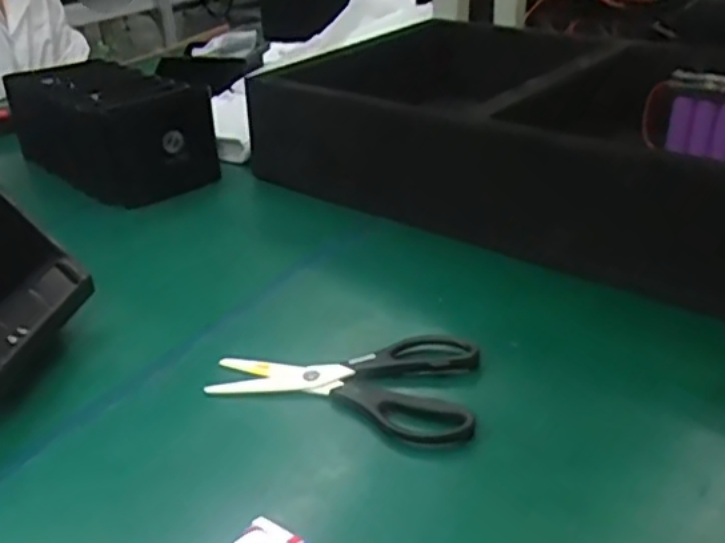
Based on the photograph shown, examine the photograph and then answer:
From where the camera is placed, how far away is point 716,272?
0.67 m

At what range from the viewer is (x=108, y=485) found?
450 millimetres

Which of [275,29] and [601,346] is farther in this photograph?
[275,29]

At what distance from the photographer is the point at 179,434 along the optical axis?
0.49 m

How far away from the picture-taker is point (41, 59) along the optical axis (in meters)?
1.38

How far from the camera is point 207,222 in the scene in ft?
2.65

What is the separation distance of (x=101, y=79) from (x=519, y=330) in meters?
0.59

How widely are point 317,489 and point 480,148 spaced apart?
36.2 cm

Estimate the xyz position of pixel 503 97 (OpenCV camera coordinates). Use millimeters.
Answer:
(134, -166, 738)

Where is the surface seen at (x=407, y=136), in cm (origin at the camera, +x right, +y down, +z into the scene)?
(4.1, -12.5, 71.1)

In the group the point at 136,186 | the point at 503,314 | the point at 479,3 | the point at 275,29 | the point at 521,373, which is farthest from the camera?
the point at 275,29

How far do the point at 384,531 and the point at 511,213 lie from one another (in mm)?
386

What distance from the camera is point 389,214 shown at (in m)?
0.79

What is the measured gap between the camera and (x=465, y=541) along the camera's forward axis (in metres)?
0.41

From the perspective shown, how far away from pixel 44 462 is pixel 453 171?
0.43m

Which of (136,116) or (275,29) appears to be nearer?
(136,116)

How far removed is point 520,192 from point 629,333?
0.593 feet

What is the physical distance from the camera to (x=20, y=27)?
1.35m

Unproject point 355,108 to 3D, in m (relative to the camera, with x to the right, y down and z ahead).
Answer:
(-0.007, -0.156, 0.731)

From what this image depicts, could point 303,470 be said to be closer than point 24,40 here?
Yes

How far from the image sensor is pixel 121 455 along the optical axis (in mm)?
475

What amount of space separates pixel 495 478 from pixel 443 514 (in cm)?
4.2

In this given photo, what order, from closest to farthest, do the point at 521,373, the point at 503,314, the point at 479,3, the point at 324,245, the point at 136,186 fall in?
the point at 521,373, the point at 503,314, the point at 324,245, the point at 136,186, the point at 479,3
